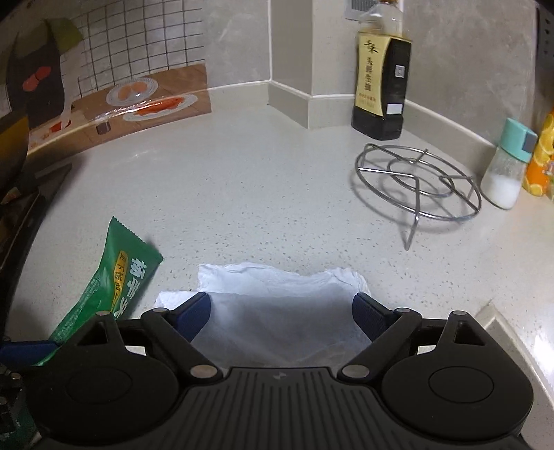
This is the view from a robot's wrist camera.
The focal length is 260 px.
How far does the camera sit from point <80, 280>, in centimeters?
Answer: 18.6
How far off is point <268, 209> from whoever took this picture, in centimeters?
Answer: 25.3
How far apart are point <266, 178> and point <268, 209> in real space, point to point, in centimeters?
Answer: 6.2
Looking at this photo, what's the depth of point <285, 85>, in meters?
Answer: 0.468
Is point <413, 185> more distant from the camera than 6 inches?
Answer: yep
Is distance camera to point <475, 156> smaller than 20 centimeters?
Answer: nope
